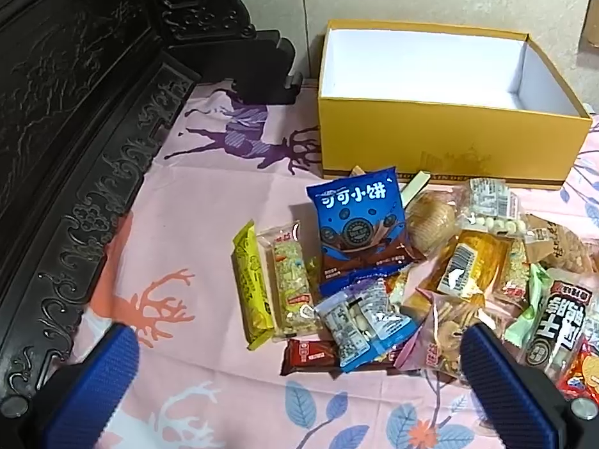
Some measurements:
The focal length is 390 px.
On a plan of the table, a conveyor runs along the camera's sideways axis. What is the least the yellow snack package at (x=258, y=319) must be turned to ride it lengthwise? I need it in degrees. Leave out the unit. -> 77
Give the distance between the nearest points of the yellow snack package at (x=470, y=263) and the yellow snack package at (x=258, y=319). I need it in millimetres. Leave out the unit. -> 148
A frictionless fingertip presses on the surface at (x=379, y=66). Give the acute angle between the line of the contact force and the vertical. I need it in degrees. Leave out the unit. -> 90
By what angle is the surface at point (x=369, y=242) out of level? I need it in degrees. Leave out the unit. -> 16
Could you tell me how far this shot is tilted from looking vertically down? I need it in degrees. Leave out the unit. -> 39
